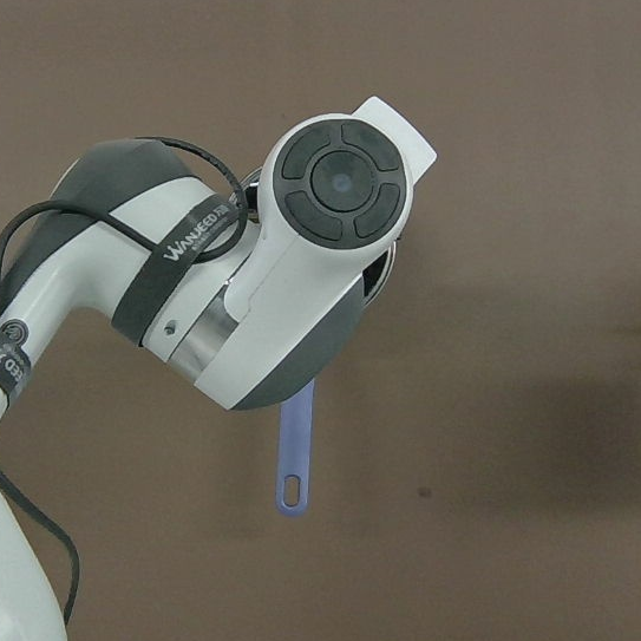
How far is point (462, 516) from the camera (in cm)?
85.0
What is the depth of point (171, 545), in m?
0.84
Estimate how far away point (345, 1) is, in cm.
92.6
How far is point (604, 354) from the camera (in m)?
0.87
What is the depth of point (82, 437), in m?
0.85
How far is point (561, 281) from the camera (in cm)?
88.4
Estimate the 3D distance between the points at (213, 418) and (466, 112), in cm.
43.8
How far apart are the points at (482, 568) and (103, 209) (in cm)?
61.5
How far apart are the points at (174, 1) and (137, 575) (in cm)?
62.9
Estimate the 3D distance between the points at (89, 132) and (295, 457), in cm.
42.4
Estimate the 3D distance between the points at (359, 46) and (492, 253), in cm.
27.7
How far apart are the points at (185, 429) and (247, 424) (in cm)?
6.5
